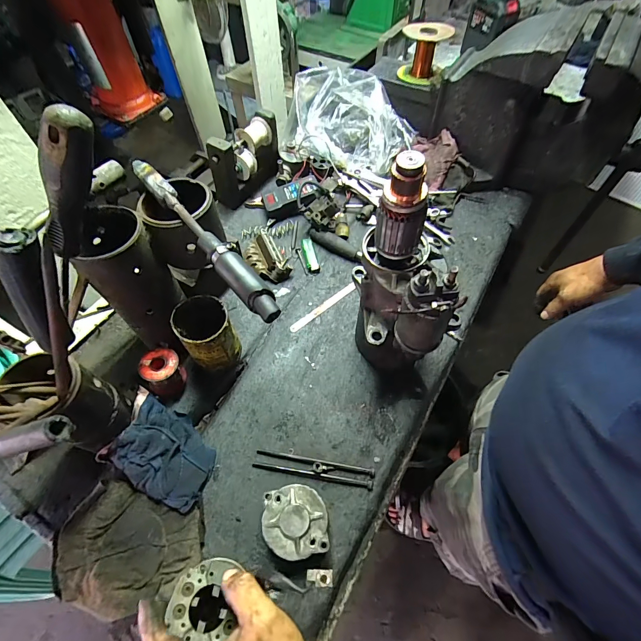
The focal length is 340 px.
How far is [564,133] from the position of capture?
0.642m

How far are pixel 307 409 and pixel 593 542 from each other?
1.163ft

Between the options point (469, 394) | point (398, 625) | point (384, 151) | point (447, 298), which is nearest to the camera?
point (447, 298)

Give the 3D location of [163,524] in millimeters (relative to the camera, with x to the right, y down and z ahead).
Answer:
(-198, 257, 432)

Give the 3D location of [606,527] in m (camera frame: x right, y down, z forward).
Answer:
(0.198, 0.144, 0.237)

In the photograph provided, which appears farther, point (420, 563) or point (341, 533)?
point (420, 563)

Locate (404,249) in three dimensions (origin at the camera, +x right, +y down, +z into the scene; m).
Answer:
(0.095, -0.080, 0.386)

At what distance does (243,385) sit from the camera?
0.540 metres

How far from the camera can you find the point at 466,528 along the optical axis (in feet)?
1.561

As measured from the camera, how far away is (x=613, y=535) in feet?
0.767

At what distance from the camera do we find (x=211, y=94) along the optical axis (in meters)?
1.089

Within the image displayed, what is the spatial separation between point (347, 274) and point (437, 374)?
24.1cm

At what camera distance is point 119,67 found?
0.689 meters

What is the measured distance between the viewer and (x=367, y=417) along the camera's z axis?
1.695ft

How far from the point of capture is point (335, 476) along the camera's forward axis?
1.543ft

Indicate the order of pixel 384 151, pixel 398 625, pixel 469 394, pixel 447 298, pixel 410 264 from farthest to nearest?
1. pixel 469 394
2. pixel 398 625
3. pixel 384 151
4. pixel 410 264
5. pixel 447 298

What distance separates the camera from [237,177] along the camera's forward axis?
2.310ft

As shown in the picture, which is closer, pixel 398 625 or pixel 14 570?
pixel 14 570

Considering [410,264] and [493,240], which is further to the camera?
[493,240]

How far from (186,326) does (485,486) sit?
455mm

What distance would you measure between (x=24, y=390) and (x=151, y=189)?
0.256m

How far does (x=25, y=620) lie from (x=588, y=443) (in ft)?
5.144

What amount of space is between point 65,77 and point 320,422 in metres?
0.853
